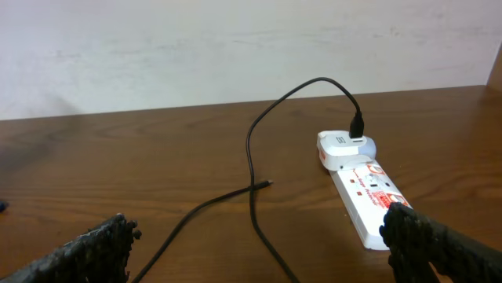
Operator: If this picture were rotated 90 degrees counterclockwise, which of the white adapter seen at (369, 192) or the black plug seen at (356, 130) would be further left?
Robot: The black plug.
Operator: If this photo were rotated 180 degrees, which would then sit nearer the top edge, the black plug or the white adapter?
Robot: The white adapter.
